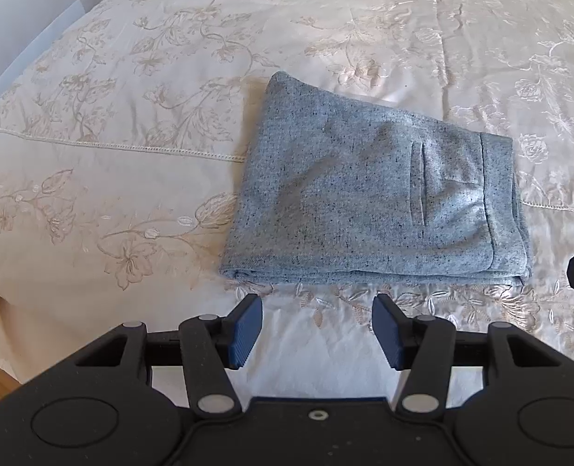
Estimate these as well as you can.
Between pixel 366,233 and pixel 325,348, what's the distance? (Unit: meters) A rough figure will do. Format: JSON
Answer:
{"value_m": 0.11}
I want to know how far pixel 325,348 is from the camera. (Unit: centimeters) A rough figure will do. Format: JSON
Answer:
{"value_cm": 29}
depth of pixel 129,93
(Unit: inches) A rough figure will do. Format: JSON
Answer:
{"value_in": 18}
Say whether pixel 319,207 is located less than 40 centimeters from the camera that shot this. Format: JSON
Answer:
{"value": true}
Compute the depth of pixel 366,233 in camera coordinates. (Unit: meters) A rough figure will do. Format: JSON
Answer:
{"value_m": 0.30}
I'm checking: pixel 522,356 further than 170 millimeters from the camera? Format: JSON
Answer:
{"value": false}
